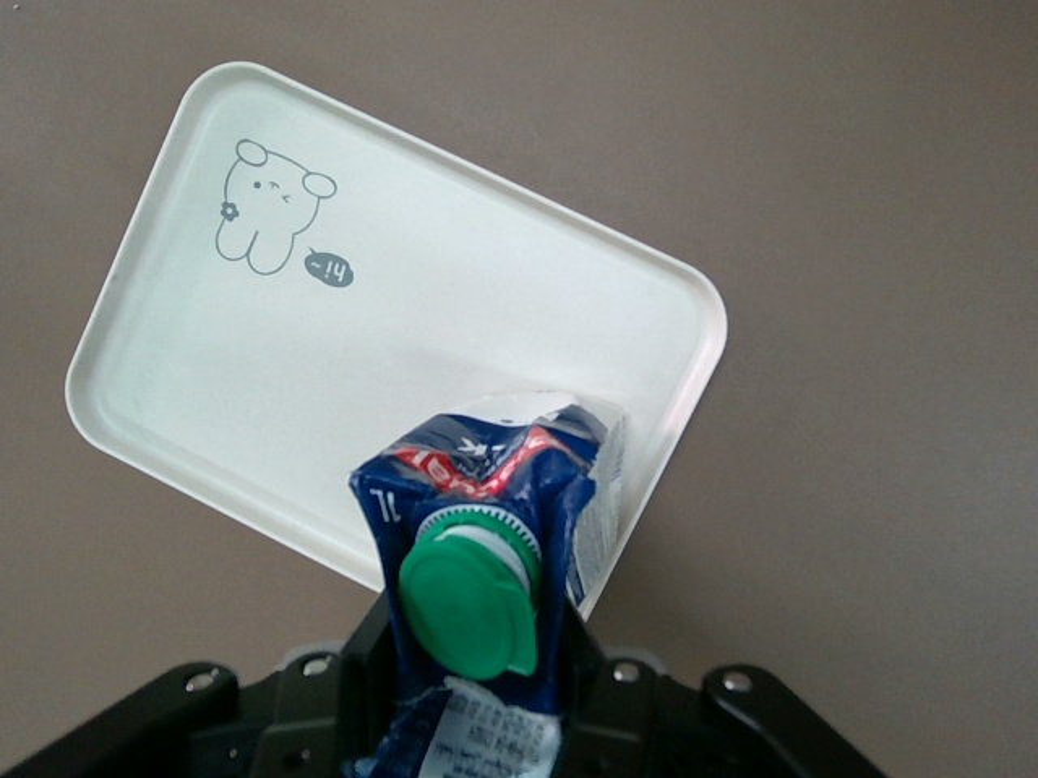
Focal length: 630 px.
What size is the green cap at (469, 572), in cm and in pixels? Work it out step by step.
Actual size ≈ 3.4 cm
Edge pixels: (465, 676), (472, 507)
Apparent size = √((472 − 465)² + (676 − 507)²) = 169 px
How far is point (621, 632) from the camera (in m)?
0.330
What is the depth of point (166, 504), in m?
0.345
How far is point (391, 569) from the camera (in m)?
0.126
